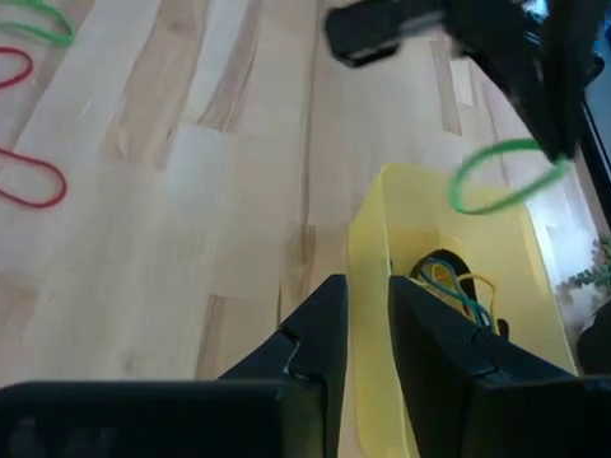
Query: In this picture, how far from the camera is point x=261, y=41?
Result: Close to 0.384 m.
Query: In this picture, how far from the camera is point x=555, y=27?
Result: Close to 0.170 m.
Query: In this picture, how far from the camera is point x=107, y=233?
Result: Close to 0.259 m.
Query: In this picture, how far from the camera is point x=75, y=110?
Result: Close to 0.291 m.
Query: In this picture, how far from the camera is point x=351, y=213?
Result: Close to 0.325 m.
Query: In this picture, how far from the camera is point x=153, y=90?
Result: Close to 0.320 m.
